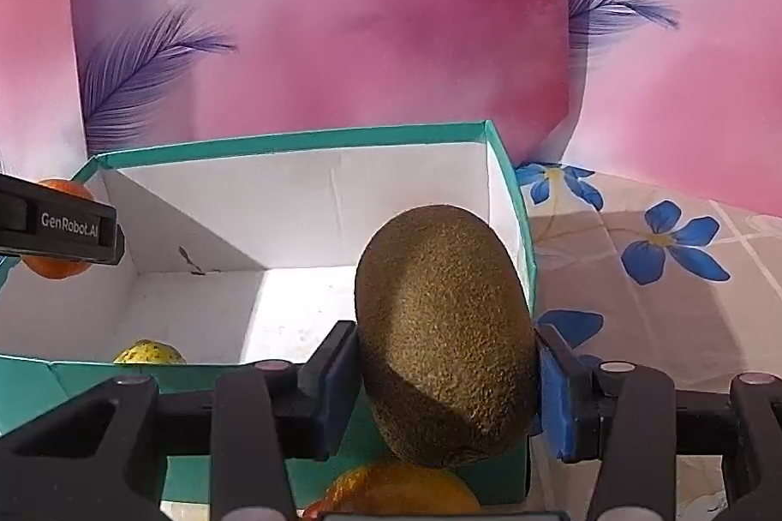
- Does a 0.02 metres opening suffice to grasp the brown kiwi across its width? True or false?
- False.
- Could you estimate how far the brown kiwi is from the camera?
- 0.118 metres.
